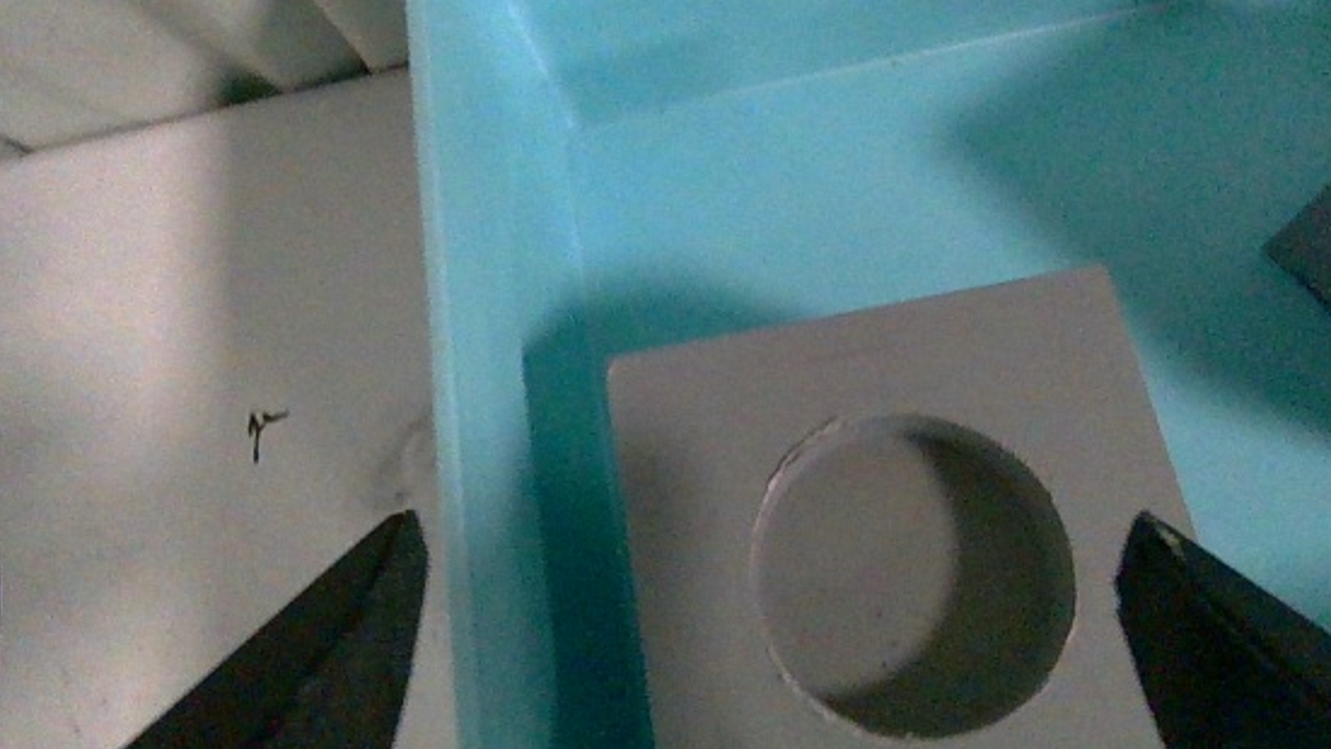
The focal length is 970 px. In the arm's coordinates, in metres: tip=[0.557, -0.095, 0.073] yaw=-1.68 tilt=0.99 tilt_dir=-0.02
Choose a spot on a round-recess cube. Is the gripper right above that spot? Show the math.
Round-recess cube: pixel (909, 581)
Going straight down, the gripper lands at: (760, 619)
Gap right in the image ≈ 0.024 m
Gap up in the image ≈ 0.008 m
Image right, in the arm's axes = (cos(yaw), sin(yaw)) = (cos(-1.68), sin(-1.68)) = (-0.109, -0.994)
Image up, in the arm's axes = (-sin(yaw), cos(yaw)) = (0.994, -0.109)
Move = gap right × image right + gap up × image up = 0.024 × (-0.109, -0.994) + 0.008 × (0.994, -0.109) = (0.005, -0.025) m
Goal = tip + move = (0.557, -0.095) + (0.005, -0.025) = (0.562, -0.120) m
Length of the move = √(0.005² + (-0.025)²) = 0.025 m
Lined up (within 0.02 m)? 0.025 ≥ 0.02, so no
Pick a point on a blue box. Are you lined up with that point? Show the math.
Blue box: pixel (484, 281)
Going straight down, the gripper lands at: (760, 619)
Gap right in the image ≈ -0.050 m
Gap up in the image ≈ 0.061 m
Image right, in the arm's axes = (cos(yaw), sin(yaw)) = (cos(-1.68), sin(-1.68)) = (-0.109, -0.994)
Image up, in the arm's axes = (-sin(yaw), cos(yaw)) = (0.994, -0.109)
Move = gap right × image right + gap up × image up = -0.050 × (-0.109, -0.994) + 0.061 × (0.994, -0.109) = (0.066, 0.043) m
Goal = tip + move = (0.557, -0.095) + (0.066, 0.043) = (0.623, -0.052) m
Length of the move = √(0.066² + 0.043²) = 0.079 m
Lined up (within 0.02 m)? 0.079 ≥ 0.02, so no
